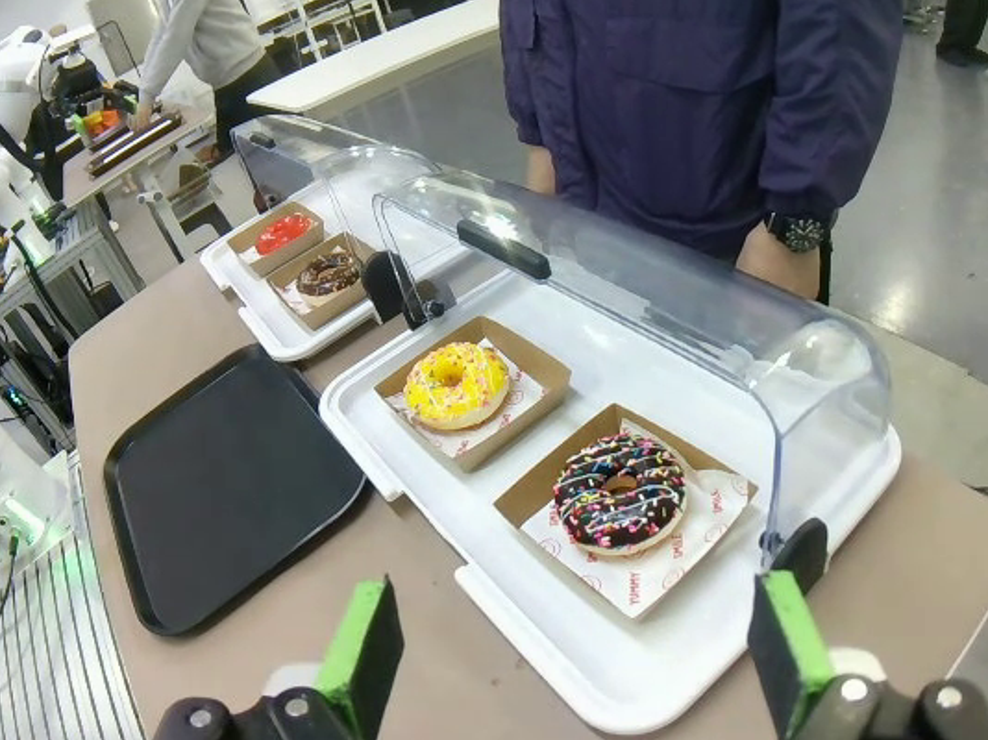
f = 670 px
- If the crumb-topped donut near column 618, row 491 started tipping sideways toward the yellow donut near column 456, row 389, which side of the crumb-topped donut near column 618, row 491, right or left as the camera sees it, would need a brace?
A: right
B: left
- B
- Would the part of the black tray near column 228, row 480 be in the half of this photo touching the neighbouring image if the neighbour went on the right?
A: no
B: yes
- A
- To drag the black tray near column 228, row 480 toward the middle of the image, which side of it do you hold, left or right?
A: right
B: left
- A
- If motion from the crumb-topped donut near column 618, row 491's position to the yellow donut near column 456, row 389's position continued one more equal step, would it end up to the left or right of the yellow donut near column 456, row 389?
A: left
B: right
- A
